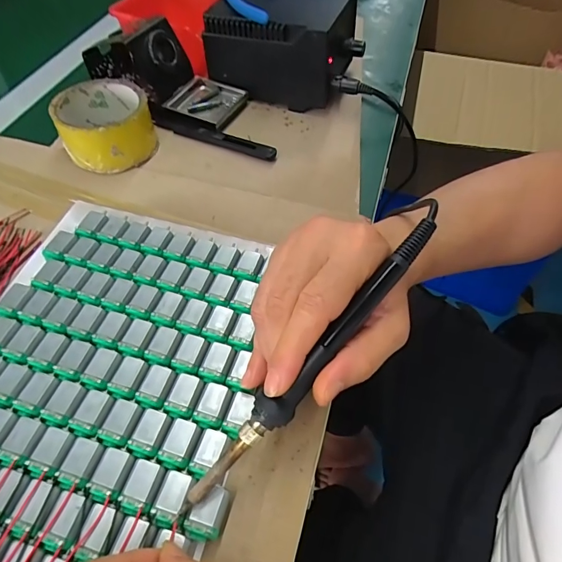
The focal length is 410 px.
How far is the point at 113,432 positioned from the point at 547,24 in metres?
1.321

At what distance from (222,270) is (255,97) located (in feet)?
0.800

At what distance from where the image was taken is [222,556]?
0.219 meters

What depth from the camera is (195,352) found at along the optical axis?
10.69 inches

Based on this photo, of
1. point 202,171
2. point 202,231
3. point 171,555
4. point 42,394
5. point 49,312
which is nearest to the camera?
point 171,555

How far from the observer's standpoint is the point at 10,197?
0.368 m

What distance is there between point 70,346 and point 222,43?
0.328 metres

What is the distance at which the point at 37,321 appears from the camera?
0.923 ft

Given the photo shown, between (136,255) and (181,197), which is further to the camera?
(181,197)

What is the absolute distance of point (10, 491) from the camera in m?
0.222

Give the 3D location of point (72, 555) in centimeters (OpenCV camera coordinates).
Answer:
(-10.4, 13.7, 20.5)

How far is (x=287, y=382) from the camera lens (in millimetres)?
209

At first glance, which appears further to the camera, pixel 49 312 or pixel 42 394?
pixel 49 312

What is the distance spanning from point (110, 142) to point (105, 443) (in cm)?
25.5

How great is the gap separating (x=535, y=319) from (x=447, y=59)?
0.802 m

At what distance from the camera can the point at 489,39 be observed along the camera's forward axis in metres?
1.113

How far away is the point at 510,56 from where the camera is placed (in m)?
1.165

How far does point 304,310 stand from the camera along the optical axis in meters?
0.211

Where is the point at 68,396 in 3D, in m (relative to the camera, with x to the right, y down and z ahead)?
(-0.130, 0.071, 0.252)

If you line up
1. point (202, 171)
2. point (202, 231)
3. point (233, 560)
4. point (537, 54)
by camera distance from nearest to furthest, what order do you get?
1. point (233, 560)
2. point (202, 231)
3. point (202, 171)
4. point (537, 54)

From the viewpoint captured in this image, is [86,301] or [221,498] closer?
[221,498]

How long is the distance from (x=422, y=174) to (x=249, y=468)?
573mm

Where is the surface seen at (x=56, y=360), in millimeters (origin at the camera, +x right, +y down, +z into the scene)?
(-145, 52, 265)
